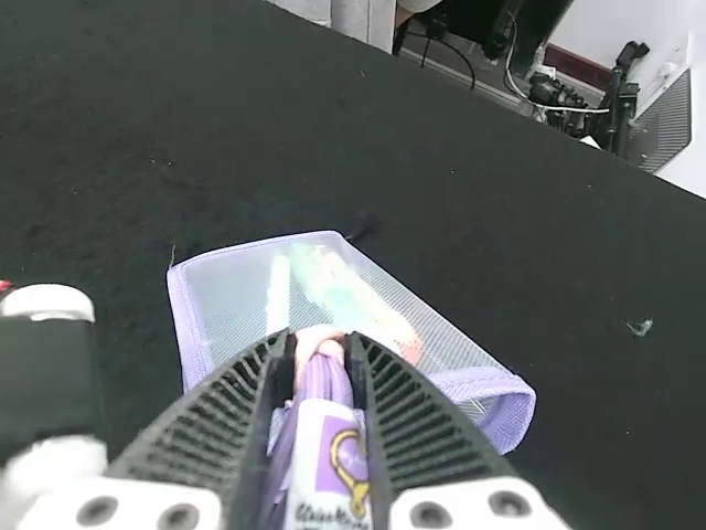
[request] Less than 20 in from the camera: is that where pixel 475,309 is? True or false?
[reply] true
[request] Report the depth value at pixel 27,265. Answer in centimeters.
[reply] About 32.1 cm from the camera.
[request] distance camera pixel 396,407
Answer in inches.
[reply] Roughly 4.0 in from the viewpoint.
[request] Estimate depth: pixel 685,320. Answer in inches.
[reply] 15.4 in.
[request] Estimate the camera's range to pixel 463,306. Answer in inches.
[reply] Its depth is about 14.2 in.
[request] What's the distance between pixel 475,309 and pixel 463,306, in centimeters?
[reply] Roughly 0.9 cm.
